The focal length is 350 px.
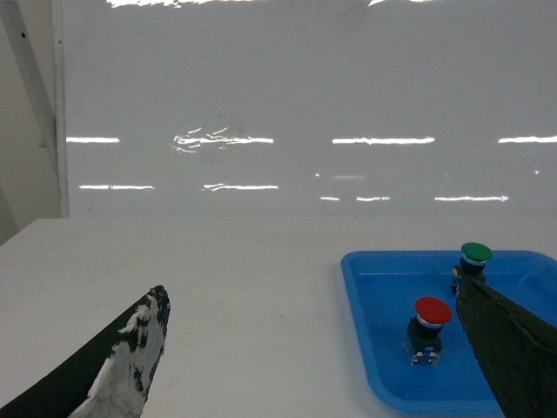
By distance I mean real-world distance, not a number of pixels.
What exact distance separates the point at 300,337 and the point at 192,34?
0.589 metres

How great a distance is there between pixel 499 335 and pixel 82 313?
52.0cm

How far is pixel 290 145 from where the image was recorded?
69.9 centimetres

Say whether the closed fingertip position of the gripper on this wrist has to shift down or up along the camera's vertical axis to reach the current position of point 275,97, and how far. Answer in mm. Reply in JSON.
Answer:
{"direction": "up", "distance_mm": 262}

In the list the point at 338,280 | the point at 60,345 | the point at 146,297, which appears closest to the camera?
the point at 146,297

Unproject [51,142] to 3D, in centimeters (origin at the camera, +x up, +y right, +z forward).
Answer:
(15.3, -46.6, 69.0)

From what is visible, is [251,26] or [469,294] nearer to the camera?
[469,294]

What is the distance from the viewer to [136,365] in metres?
0.079

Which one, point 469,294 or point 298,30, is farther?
point 298,30

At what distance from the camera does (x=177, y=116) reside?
0.691m

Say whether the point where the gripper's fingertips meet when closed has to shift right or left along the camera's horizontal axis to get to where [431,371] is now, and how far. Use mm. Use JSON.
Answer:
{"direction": "right", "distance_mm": 151}

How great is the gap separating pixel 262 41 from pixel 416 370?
613 mm

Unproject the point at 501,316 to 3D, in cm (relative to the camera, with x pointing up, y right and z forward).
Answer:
(-2.3, 5.1, 8.3)

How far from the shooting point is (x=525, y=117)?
68.8cm

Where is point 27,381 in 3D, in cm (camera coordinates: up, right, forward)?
(-18.0, -28.6, 38.4)

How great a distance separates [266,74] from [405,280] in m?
0.458

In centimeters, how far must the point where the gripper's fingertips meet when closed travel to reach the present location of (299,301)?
39.9

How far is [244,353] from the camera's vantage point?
1.359 ft

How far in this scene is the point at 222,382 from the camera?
38.1 centimetres

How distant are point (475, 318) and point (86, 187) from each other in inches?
30.36

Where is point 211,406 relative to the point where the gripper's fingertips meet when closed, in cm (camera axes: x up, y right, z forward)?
(-17.1, -8.6, 25.9)

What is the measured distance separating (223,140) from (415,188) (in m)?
0.400

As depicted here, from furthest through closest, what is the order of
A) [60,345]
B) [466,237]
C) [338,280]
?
[466,237]
[338,280]
[60,345]

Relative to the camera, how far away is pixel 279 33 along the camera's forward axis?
0.665 metres

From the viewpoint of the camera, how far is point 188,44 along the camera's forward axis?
0.671 meters

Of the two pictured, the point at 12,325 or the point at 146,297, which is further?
the point at 12,325

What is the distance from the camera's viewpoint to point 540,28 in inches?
26.08
